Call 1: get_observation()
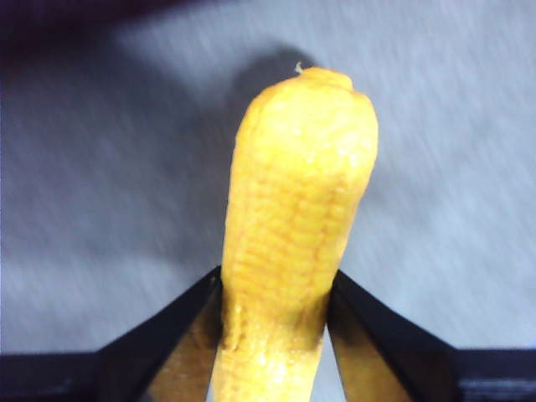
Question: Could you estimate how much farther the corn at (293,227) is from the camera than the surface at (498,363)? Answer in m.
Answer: 0.041 m.

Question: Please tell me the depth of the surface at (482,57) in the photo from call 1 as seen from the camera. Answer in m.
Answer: 0.138 m.

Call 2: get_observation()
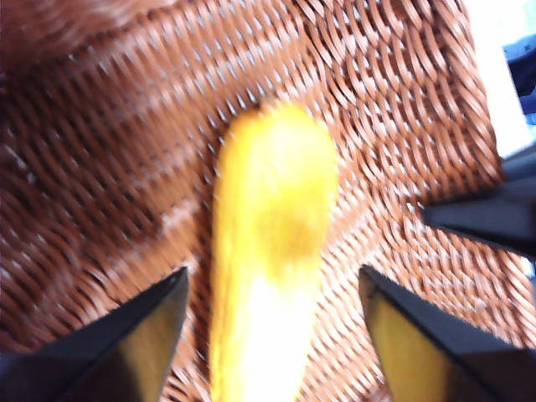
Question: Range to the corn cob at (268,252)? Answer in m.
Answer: 0.171 m.

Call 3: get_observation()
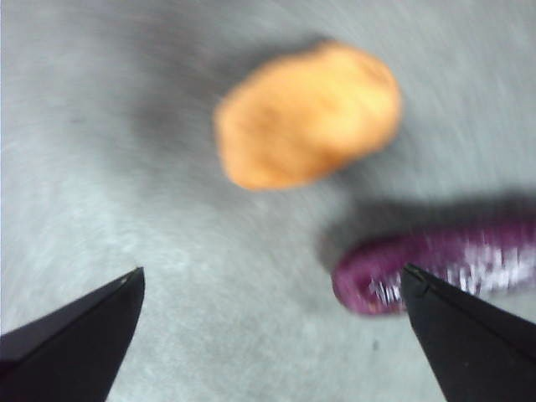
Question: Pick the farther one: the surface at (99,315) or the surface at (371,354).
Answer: The surface at (371,354).

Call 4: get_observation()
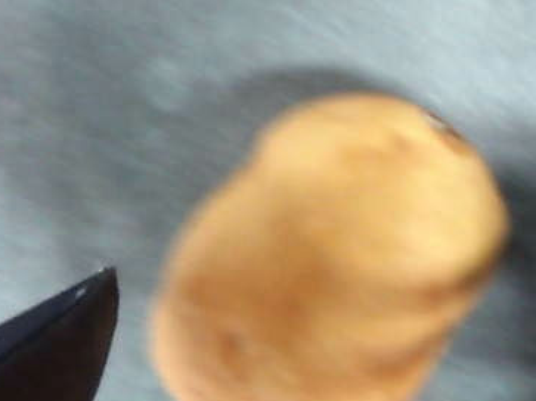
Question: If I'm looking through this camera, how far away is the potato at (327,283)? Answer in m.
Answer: 0.132 m.

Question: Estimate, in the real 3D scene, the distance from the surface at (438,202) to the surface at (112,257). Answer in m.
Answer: 0.126 m.

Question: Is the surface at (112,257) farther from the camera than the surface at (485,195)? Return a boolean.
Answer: True

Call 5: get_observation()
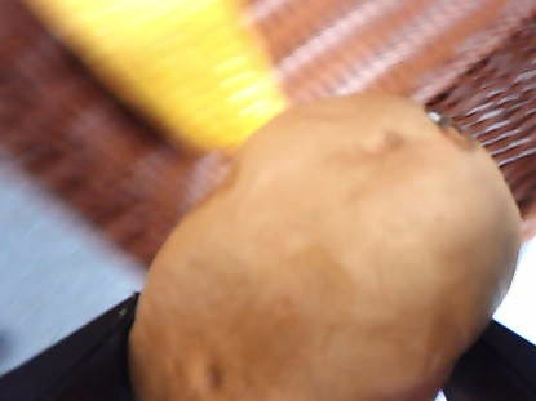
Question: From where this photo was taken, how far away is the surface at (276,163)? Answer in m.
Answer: 0.089 m.

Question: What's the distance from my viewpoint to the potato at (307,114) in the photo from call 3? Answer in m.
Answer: 0.172 m.

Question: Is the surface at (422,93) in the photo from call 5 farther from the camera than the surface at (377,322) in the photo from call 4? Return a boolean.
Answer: True

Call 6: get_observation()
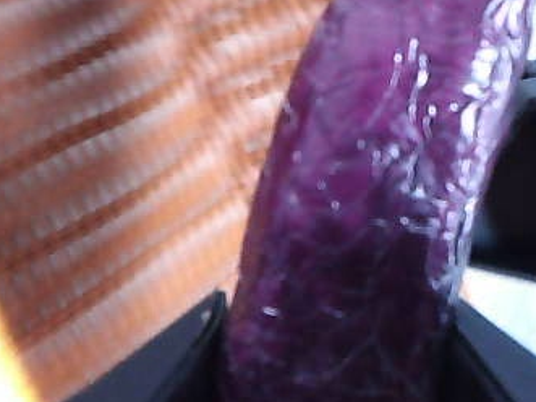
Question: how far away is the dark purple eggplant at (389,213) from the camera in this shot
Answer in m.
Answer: 0.095 m.

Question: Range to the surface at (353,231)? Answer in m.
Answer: 0.096 m.

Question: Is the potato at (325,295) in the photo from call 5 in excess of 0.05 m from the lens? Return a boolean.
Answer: True

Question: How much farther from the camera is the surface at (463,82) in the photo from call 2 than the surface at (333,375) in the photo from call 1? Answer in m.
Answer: 0.118 m.

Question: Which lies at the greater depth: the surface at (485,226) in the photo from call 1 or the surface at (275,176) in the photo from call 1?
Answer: The surface at (485,226) in the photo from call 1.

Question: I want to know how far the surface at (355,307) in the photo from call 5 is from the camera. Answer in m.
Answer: 0.080 m.

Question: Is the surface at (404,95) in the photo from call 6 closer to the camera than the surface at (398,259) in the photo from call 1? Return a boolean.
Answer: True

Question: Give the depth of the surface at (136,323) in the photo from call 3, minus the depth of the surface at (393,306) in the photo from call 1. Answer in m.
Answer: -0.039 m.

